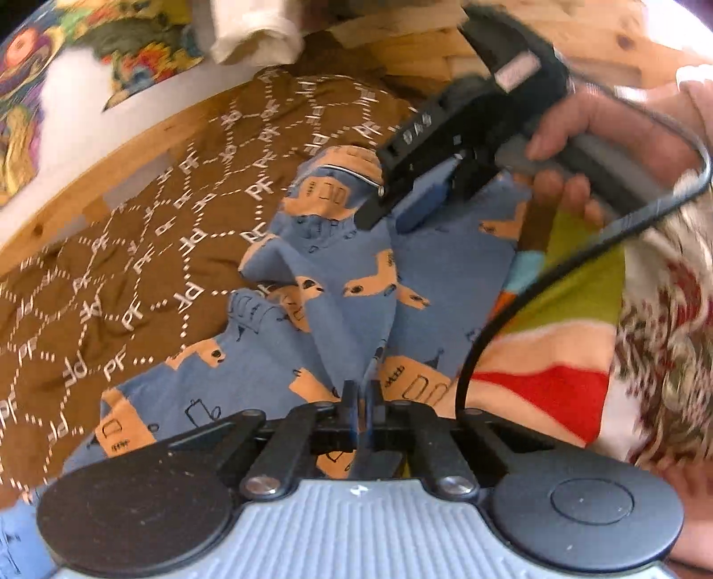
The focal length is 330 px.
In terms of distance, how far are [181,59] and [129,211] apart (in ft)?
1.148

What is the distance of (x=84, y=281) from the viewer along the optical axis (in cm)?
33.3

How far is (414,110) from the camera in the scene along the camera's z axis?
33.7cm

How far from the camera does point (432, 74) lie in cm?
47.2

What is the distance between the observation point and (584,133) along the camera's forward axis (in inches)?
5.69

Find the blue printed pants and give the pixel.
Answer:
(357, 276)

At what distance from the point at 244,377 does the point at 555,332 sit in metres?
0.202

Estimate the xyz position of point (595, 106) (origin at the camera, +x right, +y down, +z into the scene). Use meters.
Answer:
(0.135, -0.117, 0.127)

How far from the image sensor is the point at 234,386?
21.1 cm

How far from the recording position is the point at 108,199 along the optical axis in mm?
412

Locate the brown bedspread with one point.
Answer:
(134, 250)

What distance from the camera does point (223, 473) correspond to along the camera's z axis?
61 mm

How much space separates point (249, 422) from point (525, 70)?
0.209 meters

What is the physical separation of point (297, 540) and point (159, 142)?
0.617m

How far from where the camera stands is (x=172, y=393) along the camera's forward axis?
22.1 cm

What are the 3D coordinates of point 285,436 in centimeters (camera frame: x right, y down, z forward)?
(-1.9, 3.3, 7.9)

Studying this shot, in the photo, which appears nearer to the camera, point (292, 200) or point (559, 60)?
point (559, 60)

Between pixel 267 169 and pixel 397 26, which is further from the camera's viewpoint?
pixel 397 26

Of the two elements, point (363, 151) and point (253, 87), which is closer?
point (363, 151)
